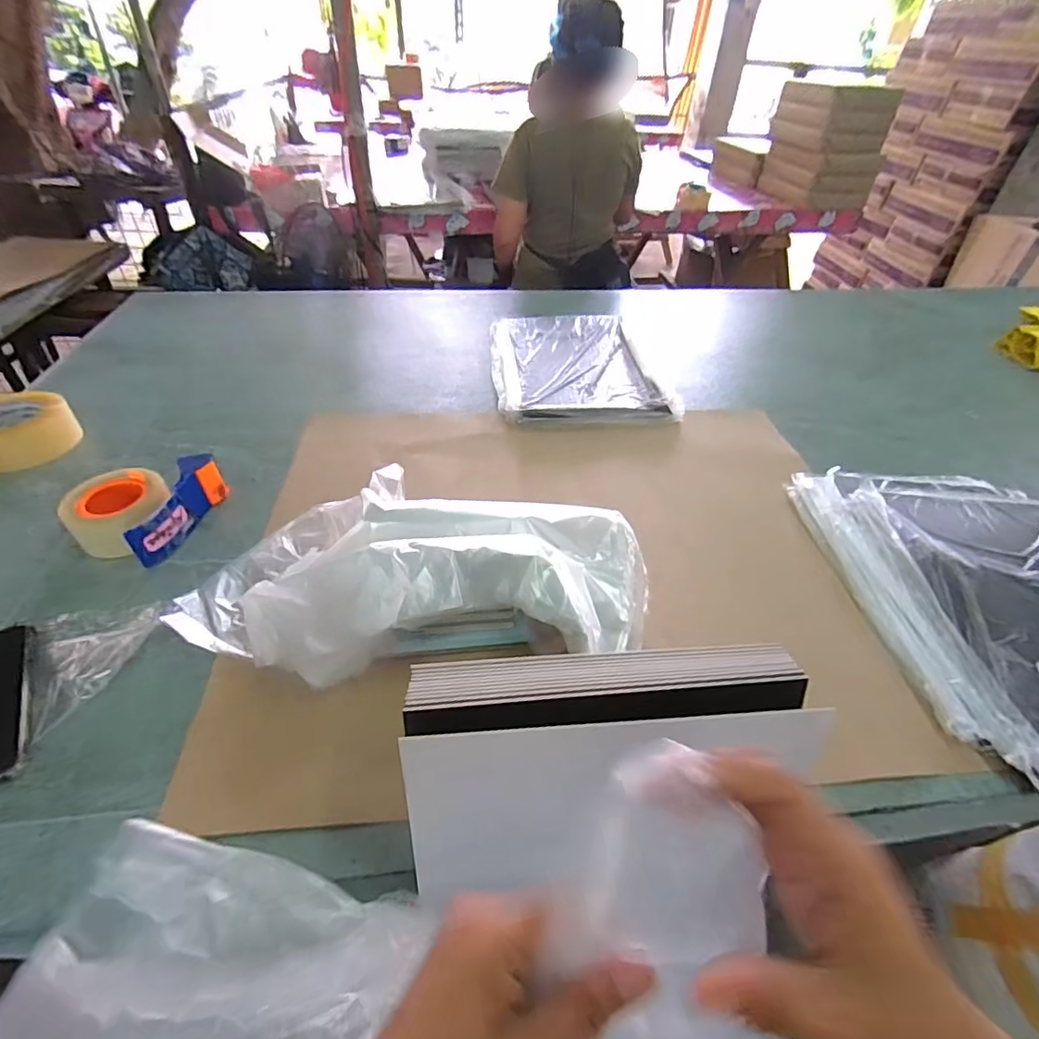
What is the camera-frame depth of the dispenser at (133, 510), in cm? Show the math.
Edge pixels: (60, 521), (229, 489)
Physical size across the view ≈ 21.0 cm
Apparent size = √((229 − 60)² + (521 − 489)²) = 172 px
Focal length ≈ 530 px
Distance from the camera = focal length × physical size / apparent size = 530 × 21.0 / 172 = 64.7 cm
